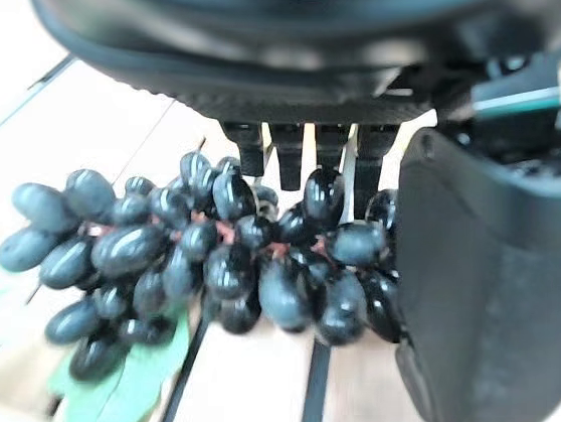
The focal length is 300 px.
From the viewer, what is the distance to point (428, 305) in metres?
0.071

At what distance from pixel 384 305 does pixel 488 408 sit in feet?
0.154

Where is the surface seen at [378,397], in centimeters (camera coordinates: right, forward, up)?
(4.3, 12.8, -8.1)

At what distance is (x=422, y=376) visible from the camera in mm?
75

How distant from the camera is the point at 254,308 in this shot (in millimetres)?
125

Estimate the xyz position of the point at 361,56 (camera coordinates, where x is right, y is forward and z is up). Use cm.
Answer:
(1.4, 5.3, 2.7)

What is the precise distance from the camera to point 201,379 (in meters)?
0.143

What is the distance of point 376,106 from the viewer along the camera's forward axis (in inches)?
2.89

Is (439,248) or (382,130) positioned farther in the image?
(382,130)

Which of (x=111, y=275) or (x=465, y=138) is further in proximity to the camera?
(x=111, y=275)

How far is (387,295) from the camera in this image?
0.347ft

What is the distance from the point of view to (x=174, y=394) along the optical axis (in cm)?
13.5

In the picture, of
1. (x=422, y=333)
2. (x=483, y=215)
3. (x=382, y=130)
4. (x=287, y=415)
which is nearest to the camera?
(x=483, y=215)

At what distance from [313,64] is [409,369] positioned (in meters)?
0.080

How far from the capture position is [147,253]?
13.0 centimetres

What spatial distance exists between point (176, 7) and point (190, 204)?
99 millimetres

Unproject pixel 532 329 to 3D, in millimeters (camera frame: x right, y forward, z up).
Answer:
(48, 54, -22)

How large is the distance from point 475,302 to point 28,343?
19.4 centimetres

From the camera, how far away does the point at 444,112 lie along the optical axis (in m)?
0.063

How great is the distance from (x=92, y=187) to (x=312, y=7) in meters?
0.129

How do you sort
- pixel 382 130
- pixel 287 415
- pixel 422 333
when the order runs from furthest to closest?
pixel 287 415 > pixel 382 130 > pixel 422 333

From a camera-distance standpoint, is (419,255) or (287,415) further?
(287,415)
